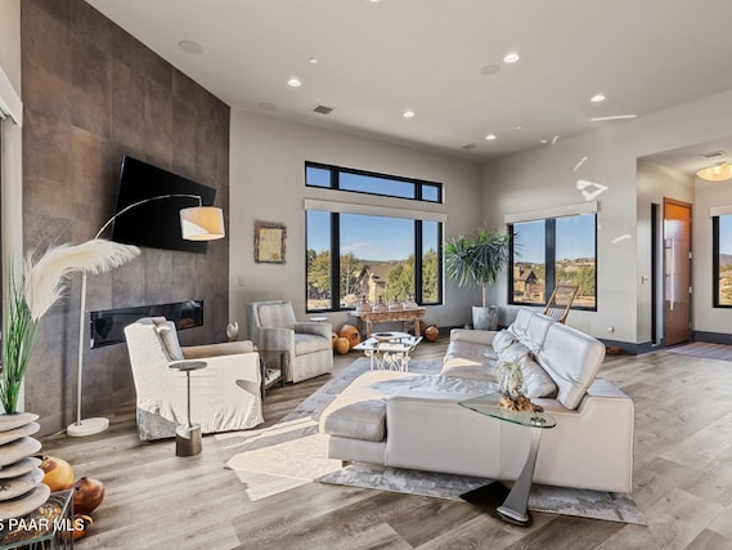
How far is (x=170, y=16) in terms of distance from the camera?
11.8ft

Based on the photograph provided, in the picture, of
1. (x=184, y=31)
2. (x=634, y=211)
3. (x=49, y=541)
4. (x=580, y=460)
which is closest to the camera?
(x=49, y=541)

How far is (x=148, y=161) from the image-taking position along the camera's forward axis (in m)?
4.19

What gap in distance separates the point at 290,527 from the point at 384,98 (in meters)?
4.99

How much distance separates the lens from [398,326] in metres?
7.33

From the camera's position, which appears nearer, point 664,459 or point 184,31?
point 664,459

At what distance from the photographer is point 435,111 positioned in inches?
226

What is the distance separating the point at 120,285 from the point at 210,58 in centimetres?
264

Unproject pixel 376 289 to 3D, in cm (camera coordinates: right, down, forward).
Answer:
(19, 26, 713)

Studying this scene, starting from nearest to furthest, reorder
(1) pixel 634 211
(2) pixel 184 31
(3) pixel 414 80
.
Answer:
(2) pixel 184 31
(3) pixel 414 80
(1) pixel 634 211

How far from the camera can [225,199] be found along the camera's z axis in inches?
220

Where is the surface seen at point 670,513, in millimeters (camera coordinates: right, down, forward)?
(1640, 1280, 2093)

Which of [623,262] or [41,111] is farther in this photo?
[623,262]

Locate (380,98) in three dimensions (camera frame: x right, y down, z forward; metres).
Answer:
(0.19, -2.39, 5.30)

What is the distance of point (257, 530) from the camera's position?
197 cm

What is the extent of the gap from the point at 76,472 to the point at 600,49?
585 cm

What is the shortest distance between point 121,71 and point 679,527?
5.48 metres

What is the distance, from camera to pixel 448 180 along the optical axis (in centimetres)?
798

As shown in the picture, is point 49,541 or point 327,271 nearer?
point 49,541

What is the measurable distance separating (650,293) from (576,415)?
544 cm

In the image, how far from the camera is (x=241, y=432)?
319 cm

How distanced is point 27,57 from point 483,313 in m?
6.90

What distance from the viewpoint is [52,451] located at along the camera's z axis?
2.86 meters
